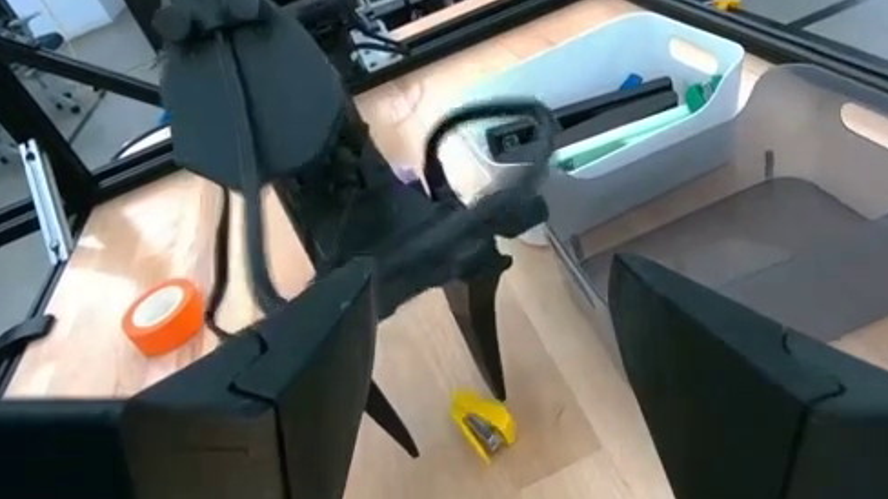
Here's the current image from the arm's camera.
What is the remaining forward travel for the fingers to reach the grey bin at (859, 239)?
13.0 cm
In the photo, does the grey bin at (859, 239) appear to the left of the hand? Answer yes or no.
no
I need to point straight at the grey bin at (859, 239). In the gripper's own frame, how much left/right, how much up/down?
right: 17.1 cm; down: 5.8 cm
